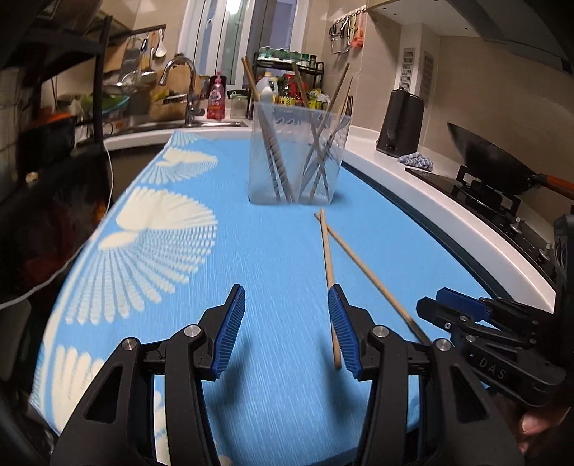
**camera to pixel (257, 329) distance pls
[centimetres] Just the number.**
15.9

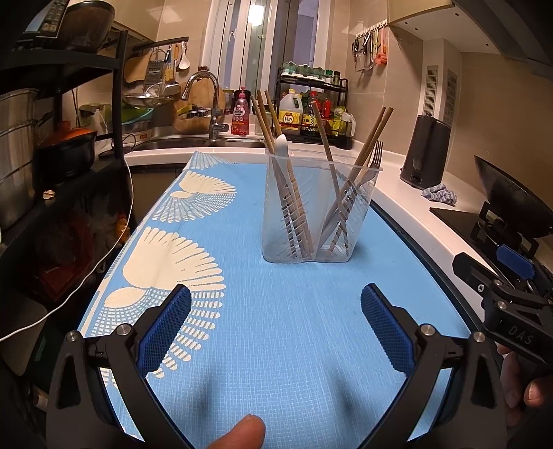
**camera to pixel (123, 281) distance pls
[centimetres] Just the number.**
21.8

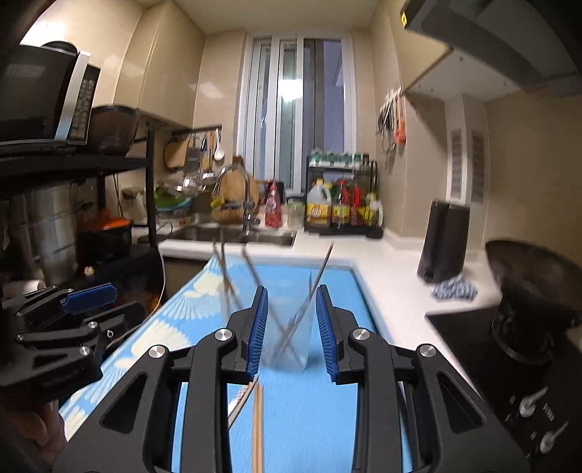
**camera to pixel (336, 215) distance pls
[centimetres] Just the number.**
116.9

